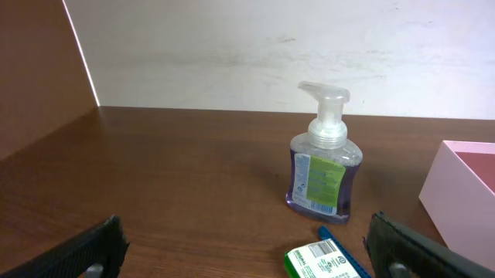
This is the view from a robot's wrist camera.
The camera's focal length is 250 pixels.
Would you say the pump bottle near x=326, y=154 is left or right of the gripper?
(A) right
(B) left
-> A
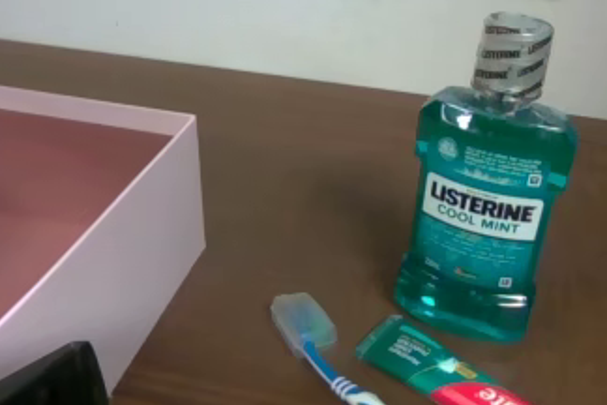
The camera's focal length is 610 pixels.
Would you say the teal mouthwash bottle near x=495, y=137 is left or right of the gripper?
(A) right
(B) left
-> A
